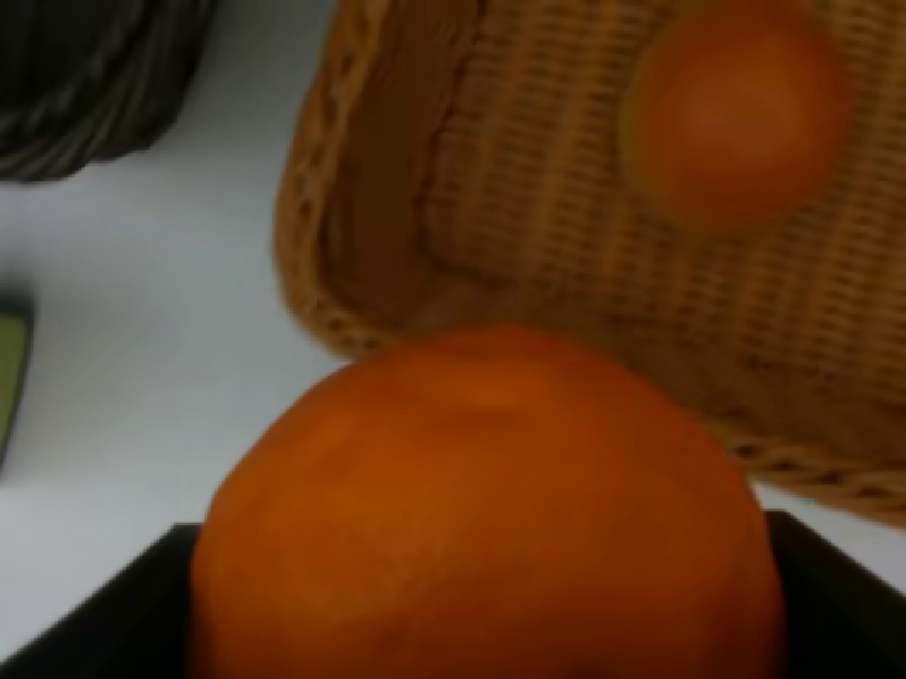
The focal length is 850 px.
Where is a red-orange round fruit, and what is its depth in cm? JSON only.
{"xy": [738, 120], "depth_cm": 23.7}
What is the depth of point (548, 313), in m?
0.276
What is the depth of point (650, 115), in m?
0.246
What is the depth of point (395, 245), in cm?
27.1
